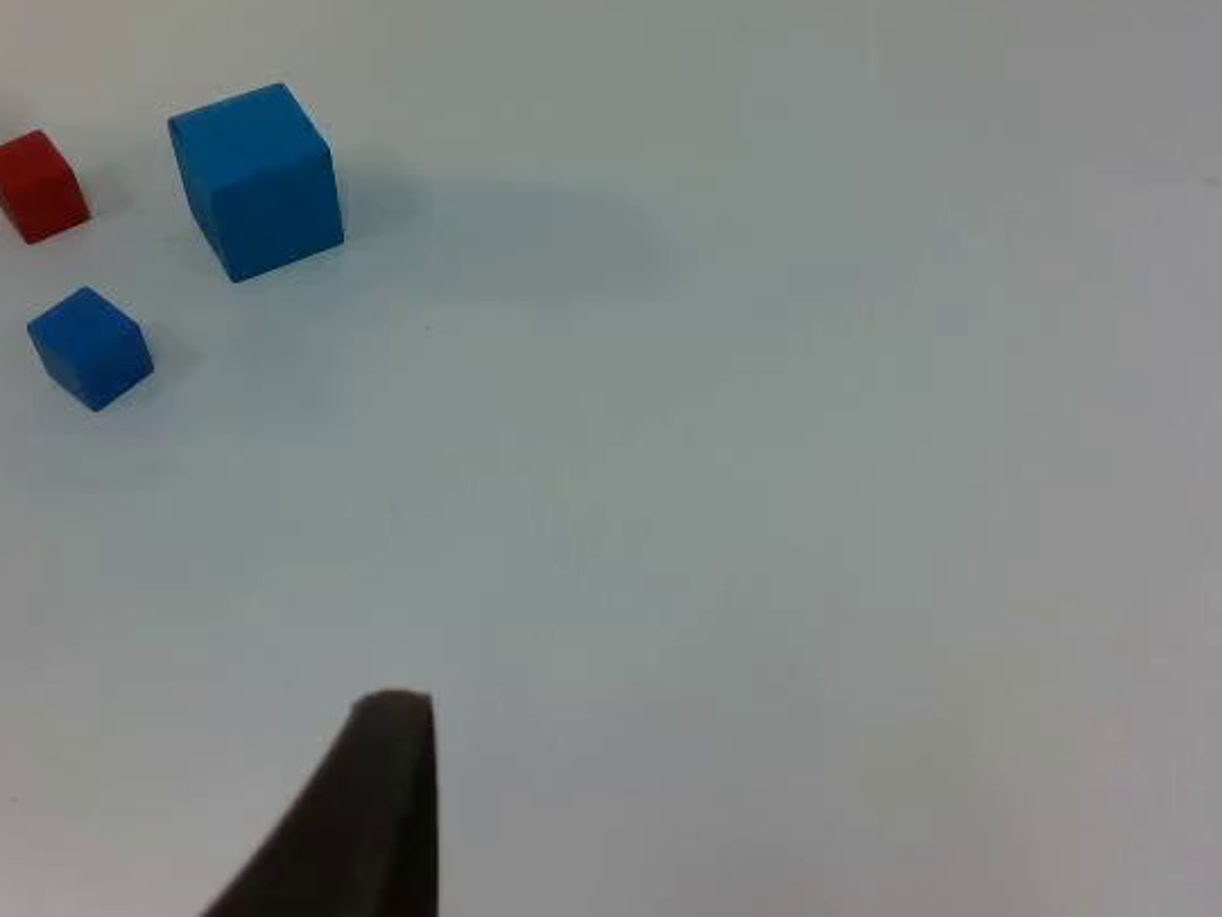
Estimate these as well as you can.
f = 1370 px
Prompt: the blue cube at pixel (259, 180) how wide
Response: 0.057 meters.

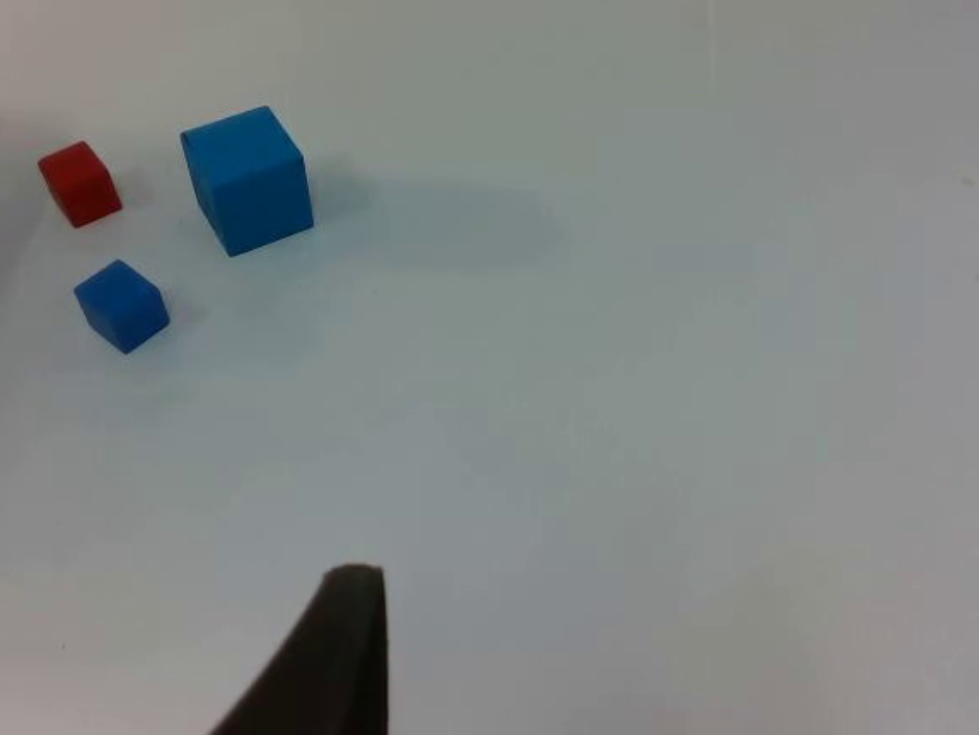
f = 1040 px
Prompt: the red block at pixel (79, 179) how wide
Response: 0.031 meters.

